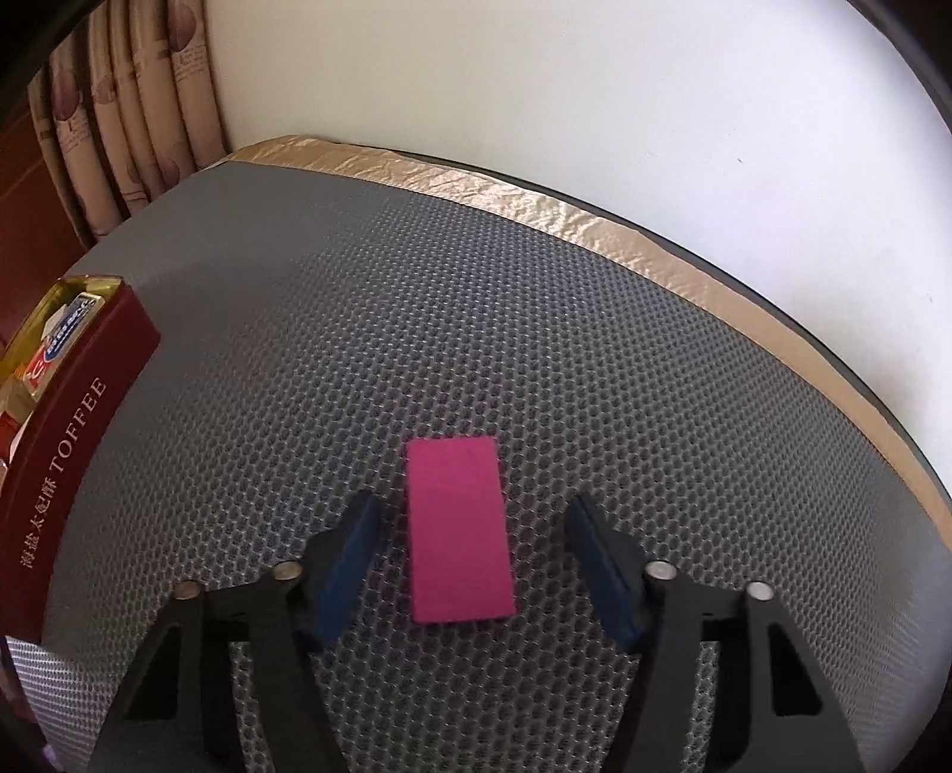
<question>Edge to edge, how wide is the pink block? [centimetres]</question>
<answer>2.6 cm</answer>
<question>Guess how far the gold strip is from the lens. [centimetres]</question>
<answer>22.8 cm</answer>
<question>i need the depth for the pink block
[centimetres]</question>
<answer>9.0 cm</answer>
